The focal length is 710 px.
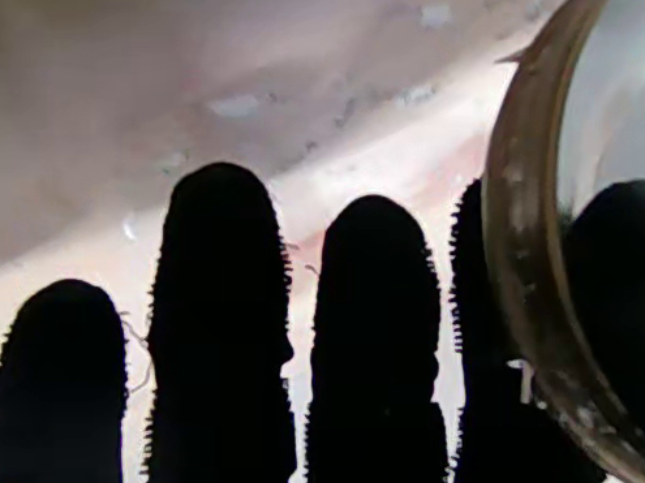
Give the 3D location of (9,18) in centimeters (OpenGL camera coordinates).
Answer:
(-3.8, 2.7, -8.8)

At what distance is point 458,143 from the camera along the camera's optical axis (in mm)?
187

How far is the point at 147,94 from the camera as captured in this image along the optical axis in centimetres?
11.3

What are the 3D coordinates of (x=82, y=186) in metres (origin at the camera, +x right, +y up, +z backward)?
(-0.043, 0.010, -0.128)

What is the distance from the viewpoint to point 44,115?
10.7 cm

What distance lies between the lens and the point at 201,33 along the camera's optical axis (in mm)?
107

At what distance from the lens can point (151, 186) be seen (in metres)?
0.139

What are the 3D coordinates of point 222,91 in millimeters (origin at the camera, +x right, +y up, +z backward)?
(-17, 25, -122)

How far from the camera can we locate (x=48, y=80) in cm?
10.0

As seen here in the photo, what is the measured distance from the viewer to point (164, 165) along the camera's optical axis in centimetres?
13.4

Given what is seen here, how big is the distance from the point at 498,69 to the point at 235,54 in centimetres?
6.9

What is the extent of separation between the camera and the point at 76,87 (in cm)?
10.4

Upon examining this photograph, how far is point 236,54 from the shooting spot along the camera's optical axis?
0.374ft
